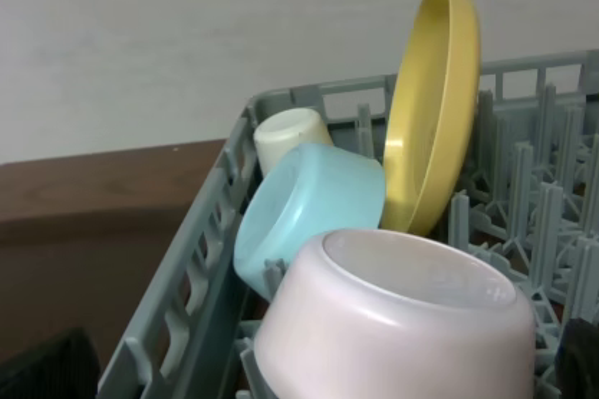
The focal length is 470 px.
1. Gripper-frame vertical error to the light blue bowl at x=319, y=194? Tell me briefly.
Shift 38 mm down.
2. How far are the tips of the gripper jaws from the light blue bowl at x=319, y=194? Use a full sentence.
Distance from the claw tips to the light blue bowl at x=319, y=194 is estimated at 169 mm.
